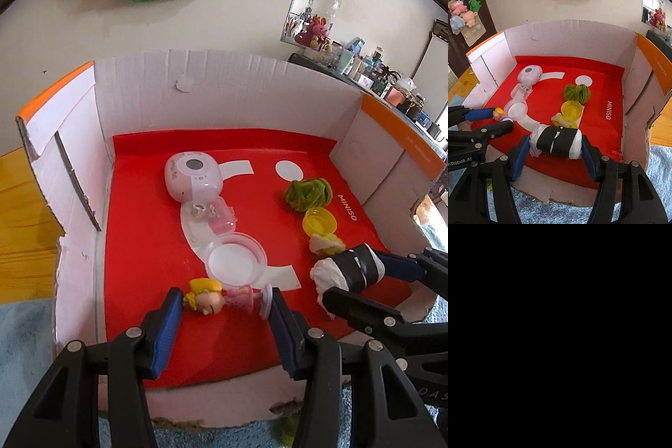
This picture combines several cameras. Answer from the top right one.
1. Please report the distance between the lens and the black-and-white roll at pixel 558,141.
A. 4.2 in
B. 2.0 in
A
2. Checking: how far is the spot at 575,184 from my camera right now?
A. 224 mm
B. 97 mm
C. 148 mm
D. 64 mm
B
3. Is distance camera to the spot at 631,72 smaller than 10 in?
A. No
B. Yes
B
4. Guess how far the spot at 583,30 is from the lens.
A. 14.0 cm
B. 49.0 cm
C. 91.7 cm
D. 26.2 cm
A
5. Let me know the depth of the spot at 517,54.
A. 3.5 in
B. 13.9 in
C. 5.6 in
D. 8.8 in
D
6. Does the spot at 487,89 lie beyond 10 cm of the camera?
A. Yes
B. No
A
